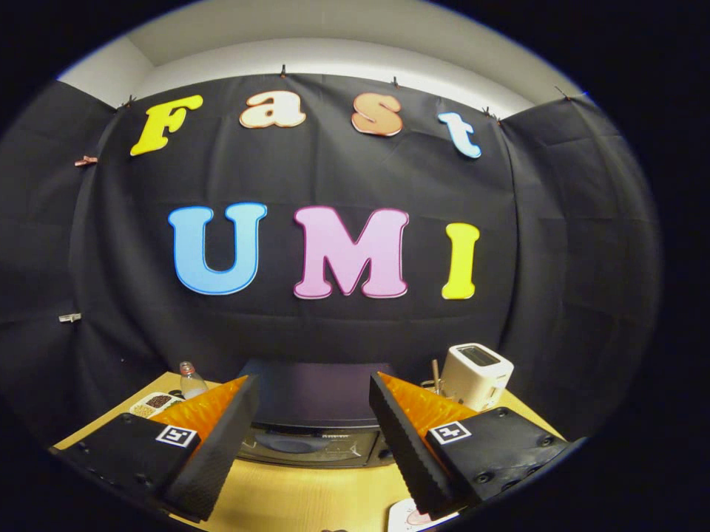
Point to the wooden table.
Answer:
(310,495)

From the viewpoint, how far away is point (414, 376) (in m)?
0.79

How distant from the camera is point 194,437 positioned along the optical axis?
1.99 inches

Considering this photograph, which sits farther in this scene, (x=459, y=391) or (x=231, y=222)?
(x=231, y=222)

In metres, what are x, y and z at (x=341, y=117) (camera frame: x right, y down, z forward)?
(-0.025, -0.671, 0.787)

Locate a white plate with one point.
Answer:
[406,515]

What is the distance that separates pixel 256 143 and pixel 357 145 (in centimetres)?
36.6

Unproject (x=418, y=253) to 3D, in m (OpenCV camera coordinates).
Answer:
(0.216, -0.051, 0.806)

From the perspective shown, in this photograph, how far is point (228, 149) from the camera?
0.69m

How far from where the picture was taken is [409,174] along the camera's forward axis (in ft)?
2.70

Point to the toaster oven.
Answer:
(313, 421)

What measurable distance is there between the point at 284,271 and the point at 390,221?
1.277 feet

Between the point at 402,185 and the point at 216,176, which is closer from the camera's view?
the point at 216,176

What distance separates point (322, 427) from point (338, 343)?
0.47 metres

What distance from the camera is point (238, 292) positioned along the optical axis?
0.68 metres

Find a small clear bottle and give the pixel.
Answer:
(191,380)

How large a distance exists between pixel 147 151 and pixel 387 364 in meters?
1.23

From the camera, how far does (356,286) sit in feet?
2.48

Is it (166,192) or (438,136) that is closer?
(166,192)

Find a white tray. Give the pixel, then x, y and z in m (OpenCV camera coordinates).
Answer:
(156, 404), at (-0.510, 0.429, 0.372)

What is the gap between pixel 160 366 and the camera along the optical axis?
23.70 inches

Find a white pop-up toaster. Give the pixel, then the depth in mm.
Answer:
(477,375), 503 mm

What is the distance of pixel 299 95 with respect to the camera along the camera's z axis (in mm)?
759
